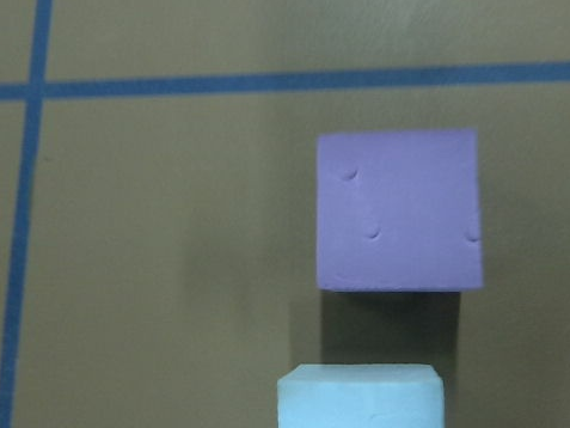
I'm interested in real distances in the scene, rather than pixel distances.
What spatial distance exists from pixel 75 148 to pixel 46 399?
133 mm

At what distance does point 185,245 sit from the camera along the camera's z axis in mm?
287

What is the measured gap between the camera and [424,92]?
27.6 cm

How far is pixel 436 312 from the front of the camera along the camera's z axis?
25.9 centimetres

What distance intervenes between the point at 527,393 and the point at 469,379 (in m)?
0.03

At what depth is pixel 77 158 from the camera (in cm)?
30.5

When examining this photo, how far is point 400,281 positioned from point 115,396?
0.538ft

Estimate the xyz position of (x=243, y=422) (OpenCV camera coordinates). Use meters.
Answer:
(-0.020, 0.101, 0.269)

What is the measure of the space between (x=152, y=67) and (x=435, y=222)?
0.18m

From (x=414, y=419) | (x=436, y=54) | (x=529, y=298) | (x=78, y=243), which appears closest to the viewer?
(x=414, y=419)

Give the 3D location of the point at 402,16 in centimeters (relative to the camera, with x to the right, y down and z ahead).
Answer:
(6.1, -10.3, 28.3)

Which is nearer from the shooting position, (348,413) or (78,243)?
(348,413)

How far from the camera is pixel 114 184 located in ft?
0.98

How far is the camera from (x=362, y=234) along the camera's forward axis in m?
0.21

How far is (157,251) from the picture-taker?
289 mm

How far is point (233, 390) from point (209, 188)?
102 millimetres

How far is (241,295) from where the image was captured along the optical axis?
27.8 centimetres

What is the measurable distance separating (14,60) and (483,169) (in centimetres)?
26.6

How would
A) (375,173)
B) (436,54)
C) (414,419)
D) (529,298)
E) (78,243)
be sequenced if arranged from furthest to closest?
(78,243), (436,54), (529,298), (375,173), (414,419)

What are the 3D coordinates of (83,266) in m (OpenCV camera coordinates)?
(-0.106, 0.027, 0.296)

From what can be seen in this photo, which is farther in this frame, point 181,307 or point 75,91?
point 75,91

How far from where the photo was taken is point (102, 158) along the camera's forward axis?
30.3 cm

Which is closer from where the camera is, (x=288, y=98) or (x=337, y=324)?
(x=337, y=324)
